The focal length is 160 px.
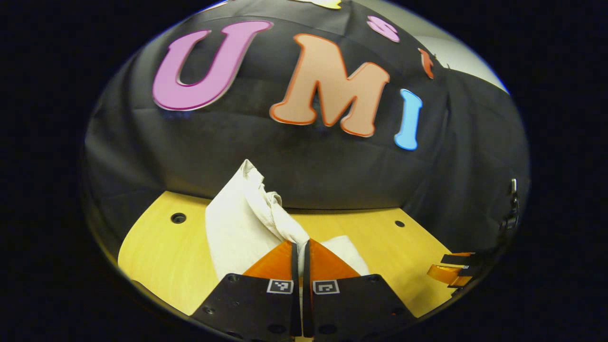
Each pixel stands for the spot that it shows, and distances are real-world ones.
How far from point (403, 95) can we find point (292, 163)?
1.351ft

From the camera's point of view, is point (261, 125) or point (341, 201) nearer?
point (261, 125)

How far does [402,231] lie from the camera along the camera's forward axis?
1.419 ft

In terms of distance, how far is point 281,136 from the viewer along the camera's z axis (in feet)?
1.130

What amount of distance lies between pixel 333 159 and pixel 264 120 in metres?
0.209

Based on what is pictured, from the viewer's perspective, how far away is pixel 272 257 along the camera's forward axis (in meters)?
0.096

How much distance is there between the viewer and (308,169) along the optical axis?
15.75 inches

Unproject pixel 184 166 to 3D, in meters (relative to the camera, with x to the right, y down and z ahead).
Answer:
(-0.328, -0.022, 0.326)

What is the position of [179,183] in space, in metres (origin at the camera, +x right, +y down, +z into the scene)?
(-0.372, 0.033, 0.348)

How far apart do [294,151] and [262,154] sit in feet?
0.257

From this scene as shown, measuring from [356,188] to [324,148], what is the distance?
0.197 m

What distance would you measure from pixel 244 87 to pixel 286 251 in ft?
1.149

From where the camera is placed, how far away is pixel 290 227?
0.131 meters

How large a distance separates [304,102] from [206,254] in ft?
1.482

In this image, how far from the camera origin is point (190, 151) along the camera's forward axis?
0.309 meters

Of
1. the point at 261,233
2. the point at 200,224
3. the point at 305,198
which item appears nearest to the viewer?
the point at 261,233

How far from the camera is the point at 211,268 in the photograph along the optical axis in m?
0.216

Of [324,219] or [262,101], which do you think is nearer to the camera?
[262,101]

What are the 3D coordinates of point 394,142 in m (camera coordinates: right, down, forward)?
(0.288, -0.114, 0.410)

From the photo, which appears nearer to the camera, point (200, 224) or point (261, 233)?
point (261, 233)

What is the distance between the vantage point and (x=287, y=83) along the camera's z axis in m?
0.282

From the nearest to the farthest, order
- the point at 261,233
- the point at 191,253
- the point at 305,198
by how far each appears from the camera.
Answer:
the point at 261,233 → the point at 191,253 → the point at 305,198

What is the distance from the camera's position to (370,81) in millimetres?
298
